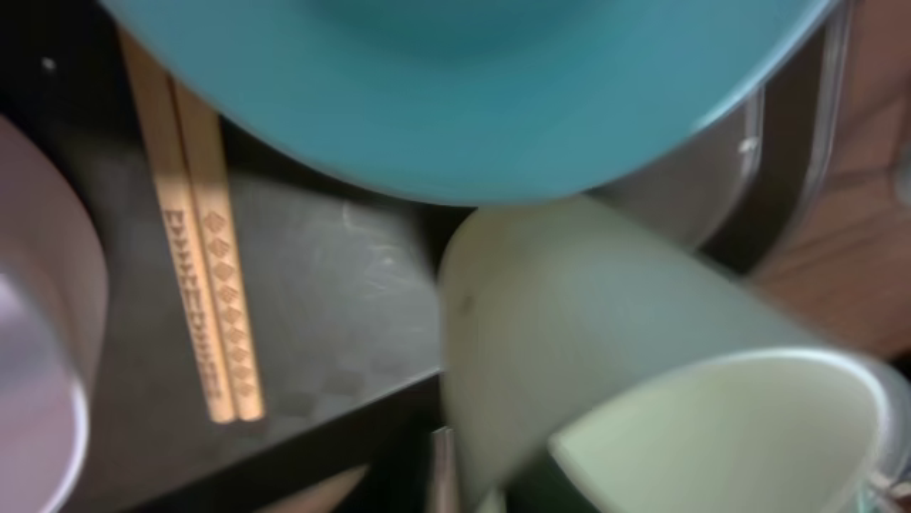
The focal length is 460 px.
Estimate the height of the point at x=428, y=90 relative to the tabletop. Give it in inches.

0.6 inches

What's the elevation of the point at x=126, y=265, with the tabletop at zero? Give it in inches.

0.0 inches

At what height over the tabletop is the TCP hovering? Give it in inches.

2.2 inches

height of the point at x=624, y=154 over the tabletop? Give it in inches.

1.9 inches

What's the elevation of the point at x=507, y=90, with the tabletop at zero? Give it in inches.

0.7 inches

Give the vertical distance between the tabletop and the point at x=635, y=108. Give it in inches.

1.6 inches

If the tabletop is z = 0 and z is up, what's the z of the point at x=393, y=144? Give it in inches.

1.5 inches

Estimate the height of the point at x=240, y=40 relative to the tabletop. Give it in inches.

1.5 inches

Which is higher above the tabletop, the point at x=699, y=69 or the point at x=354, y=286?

the point at x=699, y=69

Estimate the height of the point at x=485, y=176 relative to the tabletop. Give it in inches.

1.7 inches

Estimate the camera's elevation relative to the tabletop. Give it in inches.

4.6 inches

